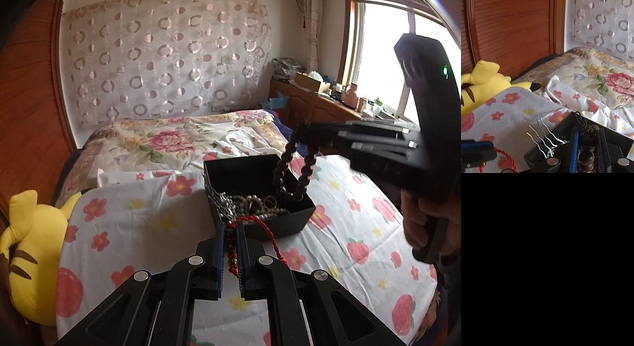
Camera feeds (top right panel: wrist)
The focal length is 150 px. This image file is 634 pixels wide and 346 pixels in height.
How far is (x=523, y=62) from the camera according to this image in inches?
44.63

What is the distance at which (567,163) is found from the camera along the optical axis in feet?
0.251

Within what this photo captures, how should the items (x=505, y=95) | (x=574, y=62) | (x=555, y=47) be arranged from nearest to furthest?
(x=505, y=95) < (x=574, y=62) < (x=555, y=47)

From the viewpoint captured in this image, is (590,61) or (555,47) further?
(555,47)

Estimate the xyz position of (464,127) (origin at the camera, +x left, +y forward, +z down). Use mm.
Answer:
(232, 343, 101)

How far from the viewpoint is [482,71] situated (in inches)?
25.29

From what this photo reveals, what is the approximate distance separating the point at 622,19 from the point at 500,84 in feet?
5.525

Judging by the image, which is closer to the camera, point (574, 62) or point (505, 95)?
point (505, 95)

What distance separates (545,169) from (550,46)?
131.3cm

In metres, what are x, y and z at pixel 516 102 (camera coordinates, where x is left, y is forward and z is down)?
(0.088, 0.408, 0.044)

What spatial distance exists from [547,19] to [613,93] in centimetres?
80.4

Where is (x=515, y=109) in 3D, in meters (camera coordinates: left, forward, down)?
(0.086, 0.384, 0.059)

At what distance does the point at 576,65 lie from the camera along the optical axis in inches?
43.49

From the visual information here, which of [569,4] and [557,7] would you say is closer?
[557,7]

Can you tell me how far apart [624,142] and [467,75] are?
0.681m

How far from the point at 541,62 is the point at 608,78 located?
550 mm

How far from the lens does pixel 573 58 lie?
1200 mm

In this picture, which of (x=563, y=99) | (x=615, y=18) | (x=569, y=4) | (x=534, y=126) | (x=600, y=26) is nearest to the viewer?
(x=534, y=126)

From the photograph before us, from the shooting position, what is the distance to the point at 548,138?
0.776 ft

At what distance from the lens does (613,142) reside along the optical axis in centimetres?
21.5

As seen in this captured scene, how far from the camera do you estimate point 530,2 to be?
95.5cm

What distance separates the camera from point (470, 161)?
0.422 feet

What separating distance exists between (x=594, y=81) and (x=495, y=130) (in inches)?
30.45
